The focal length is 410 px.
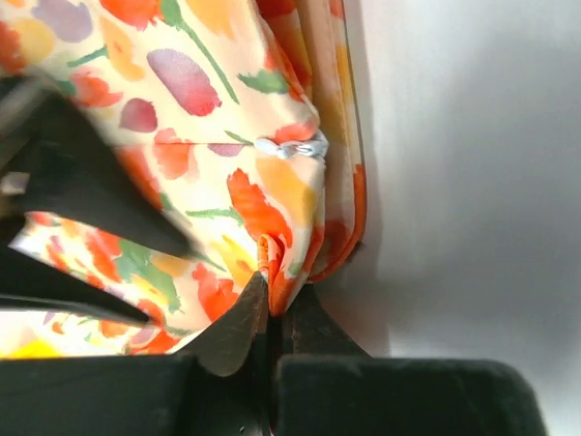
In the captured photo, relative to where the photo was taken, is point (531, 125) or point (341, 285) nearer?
point (531, 125)

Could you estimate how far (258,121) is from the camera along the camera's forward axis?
0.377 feet

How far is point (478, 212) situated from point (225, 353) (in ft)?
0.213

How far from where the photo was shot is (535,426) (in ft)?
0.098

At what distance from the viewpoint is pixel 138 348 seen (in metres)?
0.197

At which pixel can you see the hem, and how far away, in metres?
(273, 282), 0.124 metres

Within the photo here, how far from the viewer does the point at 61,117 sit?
0.159m

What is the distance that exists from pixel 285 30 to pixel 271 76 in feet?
0.038

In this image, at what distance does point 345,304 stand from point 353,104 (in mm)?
68

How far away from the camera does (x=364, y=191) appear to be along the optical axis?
0.111m

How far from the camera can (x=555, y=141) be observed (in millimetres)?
78

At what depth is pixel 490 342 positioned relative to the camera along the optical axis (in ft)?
0.353

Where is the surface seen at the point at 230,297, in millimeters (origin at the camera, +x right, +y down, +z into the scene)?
(-24, 31, 159)

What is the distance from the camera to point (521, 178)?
0.084 m

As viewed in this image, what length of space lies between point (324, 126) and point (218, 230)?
0.059 meters

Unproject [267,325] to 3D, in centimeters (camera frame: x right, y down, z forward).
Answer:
(-0.5, 2.6, 9.6)

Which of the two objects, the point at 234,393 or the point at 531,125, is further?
the point at 531,125

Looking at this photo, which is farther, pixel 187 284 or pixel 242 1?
pixel 187 284
